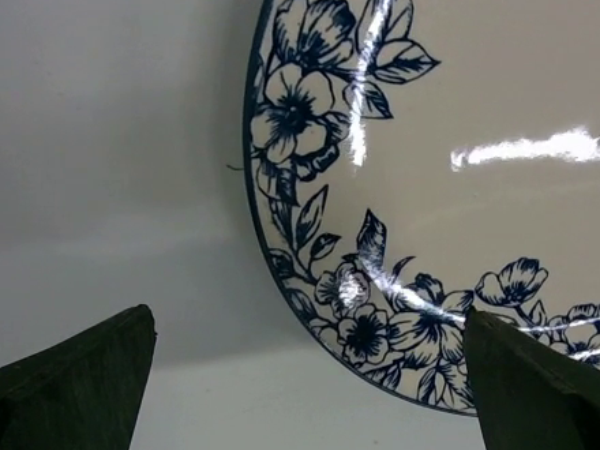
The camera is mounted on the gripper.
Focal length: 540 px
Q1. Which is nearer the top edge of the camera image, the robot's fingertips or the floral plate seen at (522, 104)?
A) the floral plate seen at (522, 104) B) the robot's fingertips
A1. A) the floral plate seen at (522, 104)

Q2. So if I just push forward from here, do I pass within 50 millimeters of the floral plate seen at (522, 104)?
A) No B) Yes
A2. A) No

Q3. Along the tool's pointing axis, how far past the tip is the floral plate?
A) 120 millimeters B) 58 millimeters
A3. B) 58 millimeters

